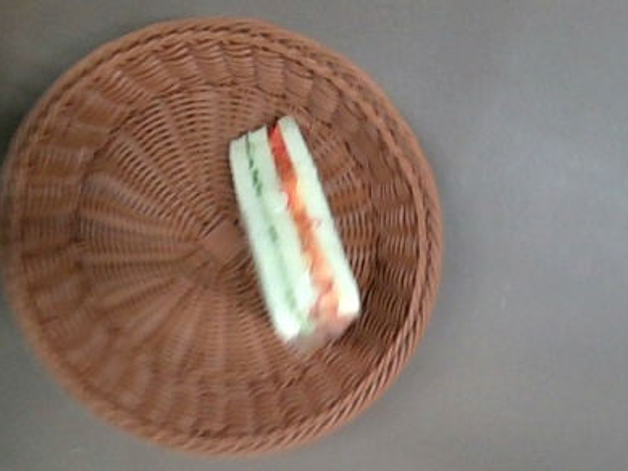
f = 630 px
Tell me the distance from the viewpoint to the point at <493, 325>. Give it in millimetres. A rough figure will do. The point at <493, 325> sits about 471 millimetres away.
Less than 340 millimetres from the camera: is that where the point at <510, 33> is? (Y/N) N
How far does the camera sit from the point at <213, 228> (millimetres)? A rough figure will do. About 439 millimetres.
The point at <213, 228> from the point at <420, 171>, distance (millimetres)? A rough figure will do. About 147 millimetres.
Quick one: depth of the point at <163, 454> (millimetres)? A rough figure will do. 490 millimetres.
